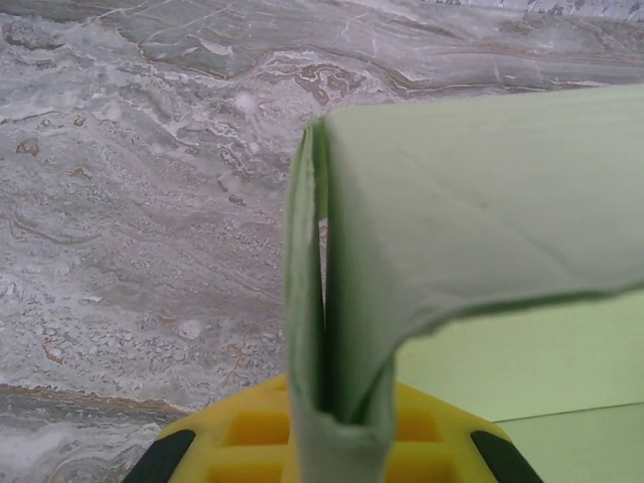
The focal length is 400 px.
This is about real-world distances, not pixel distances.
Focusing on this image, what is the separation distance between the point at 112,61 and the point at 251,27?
0.383 feet

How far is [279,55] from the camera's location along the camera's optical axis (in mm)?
321

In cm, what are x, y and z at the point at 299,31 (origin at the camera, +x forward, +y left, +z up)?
(34.2, 2.4, 18.3)

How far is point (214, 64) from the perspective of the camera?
1.011 feet

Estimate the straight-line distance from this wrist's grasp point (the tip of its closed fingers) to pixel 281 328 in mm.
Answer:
110

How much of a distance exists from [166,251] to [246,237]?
0.044 m

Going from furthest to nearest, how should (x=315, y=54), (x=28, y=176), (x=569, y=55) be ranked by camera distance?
(x=569, y=55) > (x=315, y=54) > (x=28, y=176)

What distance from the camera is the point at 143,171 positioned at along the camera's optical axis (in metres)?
0.246

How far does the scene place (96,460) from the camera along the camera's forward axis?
0.536 ft

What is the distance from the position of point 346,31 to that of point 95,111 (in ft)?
0.711

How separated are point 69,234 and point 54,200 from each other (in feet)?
0.092

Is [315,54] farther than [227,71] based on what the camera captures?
Yes

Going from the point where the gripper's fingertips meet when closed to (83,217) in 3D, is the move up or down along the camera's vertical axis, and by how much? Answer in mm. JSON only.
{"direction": "up", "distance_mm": 49}

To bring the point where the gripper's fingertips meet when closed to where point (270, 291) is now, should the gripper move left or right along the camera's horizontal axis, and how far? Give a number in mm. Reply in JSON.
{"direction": "left", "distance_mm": 32}

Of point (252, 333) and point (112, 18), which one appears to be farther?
point (112, 18)

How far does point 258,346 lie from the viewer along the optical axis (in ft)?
0.639

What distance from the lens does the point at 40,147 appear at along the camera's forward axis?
0.249m

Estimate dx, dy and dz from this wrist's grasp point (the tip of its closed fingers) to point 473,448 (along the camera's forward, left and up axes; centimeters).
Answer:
(-3.6, -2.0, 0.5)

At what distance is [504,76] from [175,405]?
34.4cm

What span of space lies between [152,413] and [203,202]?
0.387 feet

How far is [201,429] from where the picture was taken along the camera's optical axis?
63mm

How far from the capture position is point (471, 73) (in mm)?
331

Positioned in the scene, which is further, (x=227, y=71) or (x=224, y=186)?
(x=227, y=71)

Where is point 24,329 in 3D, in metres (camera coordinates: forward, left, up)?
(0.189, 0.146, -0.042)

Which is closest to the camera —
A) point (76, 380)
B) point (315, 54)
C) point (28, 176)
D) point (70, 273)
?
point (76, 380)

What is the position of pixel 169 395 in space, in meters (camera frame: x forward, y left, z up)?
(0.179, 0.072, -0.070)

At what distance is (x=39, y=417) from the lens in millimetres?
170
